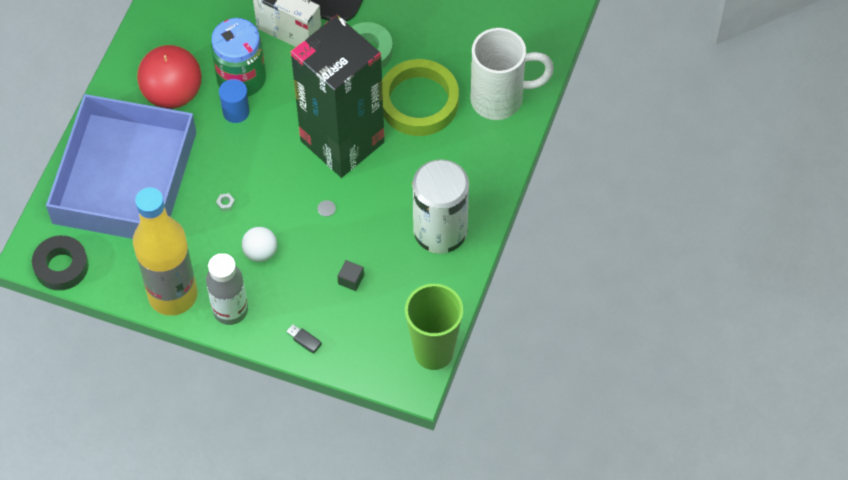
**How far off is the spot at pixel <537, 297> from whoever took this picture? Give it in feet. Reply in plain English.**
The scene depth at the spot at pixel <537, 297> is 11.0 feet.

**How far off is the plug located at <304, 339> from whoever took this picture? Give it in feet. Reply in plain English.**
The scene depth at the plug located at <304, 339> is 7.8 feet.

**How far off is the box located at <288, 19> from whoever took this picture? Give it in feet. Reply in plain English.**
The scene depth at the box located at <288, 19> is 8.3 feet.

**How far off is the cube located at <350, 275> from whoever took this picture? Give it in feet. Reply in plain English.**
The scene depth at the cube located at <350, 275> is 7.9 feet.

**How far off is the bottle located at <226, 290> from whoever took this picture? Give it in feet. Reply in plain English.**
The scene depth at the bottle located at <226, 290> is 7.6 feet.

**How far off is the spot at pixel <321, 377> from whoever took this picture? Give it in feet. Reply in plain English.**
The scene depth at the spot at pixel <321, 377> is 7.8 feet.

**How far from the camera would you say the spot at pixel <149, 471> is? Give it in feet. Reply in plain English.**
The camera is separated from the spot at pixel <149, 471> by 10.5 feet.

